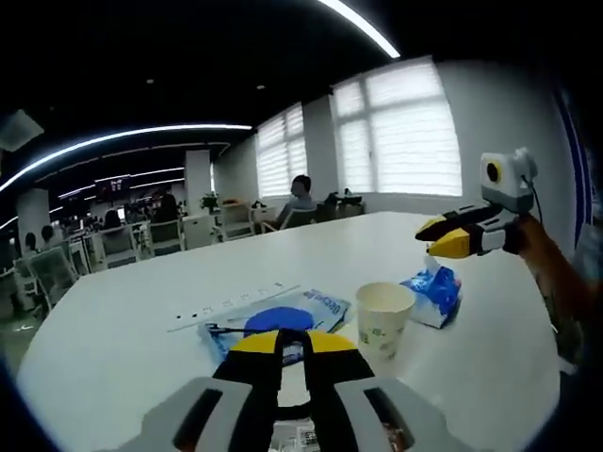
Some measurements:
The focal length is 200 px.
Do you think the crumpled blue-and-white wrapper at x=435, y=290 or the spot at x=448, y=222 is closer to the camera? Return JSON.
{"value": "spot at x=448, y=222"}

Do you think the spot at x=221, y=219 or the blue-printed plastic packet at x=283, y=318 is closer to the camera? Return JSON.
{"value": "blue-printed plastic packet at x=283, y=318"}

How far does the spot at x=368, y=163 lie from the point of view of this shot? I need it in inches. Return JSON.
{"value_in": 94.8}

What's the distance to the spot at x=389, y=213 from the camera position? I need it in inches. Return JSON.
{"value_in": 60.9}

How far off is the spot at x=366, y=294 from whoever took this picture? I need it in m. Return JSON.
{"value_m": 0.235}

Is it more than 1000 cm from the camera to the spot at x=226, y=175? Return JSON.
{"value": false}

